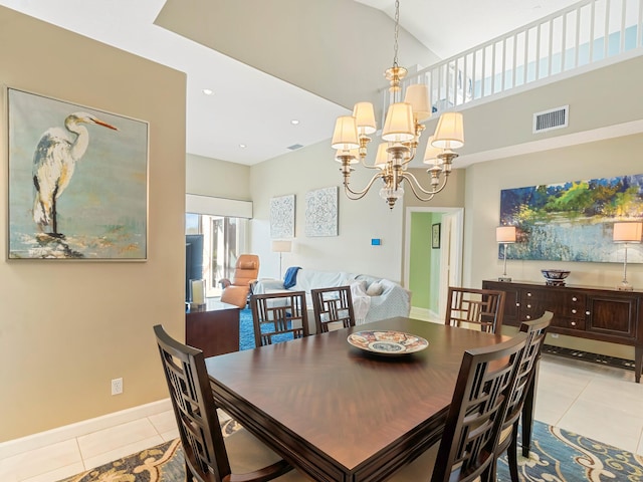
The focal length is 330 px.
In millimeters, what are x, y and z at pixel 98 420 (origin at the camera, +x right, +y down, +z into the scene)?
(-1549, 1248, 2312)

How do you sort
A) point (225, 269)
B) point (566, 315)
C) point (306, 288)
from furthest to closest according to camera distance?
point (225, 269)
point (306, 288)
point (566, 315)

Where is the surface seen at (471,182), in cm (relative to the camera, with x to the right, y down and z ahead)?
(230, -90, 508)

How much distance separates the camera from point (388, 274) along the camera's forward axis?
532 centimetres

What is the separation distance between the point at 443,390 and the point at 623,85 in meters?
3.75

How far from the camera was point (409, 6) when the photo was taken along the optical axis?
5.21m

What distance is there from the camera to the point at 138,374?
2516 millimetres

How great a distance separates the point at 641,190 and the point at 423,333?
3.31m

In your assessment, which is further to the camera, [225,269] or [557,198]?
[225,269]

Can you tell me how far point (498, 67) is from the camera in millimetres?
6336

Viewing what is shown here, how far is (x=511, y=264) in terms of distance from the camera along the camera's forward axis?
15.1 feet

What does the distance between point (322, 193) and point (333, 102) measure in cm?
200

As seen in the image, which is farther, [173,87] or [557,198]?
[557,198]

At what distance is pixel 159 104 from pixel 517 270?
15.3 ft

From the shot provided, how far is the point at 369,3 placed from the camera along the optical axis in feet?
17.1

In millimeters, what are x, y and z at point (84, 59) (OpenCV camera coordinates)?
(-1619, -1241, 2273)

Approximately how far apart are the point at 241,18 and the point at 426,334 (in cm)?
384

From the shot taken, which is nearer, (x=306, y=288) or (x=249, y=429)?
(x=249, y=429)

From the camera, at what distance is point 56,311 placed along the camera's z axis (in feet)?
7.16

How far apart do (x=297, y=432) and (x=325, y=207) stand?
549 cm

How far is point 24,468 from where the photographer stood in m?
1.93

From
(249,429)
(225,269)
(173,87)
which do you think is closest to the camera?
(249,429)

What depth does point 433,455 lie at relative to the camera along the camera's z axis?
4.34 ft
